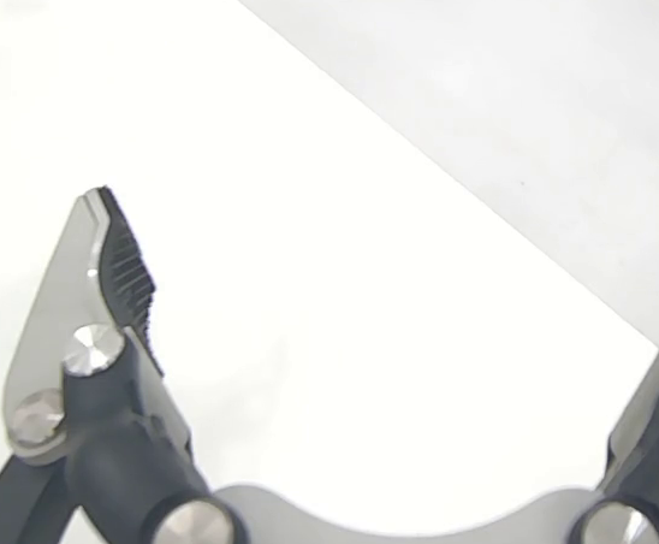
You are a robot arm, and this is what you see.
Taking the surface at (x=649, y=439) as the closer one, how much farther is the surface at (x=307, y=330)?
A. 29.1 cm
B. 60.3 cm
A.
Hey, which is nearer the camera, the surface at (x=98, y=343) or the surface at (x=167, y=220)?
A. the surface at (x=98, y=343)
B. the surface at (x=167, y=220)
A.
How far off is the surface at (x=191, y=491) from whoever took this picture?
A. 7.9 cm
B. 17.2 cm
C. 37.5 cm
A.
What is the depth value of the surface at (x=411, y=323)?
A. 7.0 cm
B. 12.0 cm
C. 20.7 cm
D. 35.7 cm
D.
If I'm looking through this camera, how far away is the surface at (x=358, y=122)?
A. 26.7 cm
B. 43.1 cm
B.
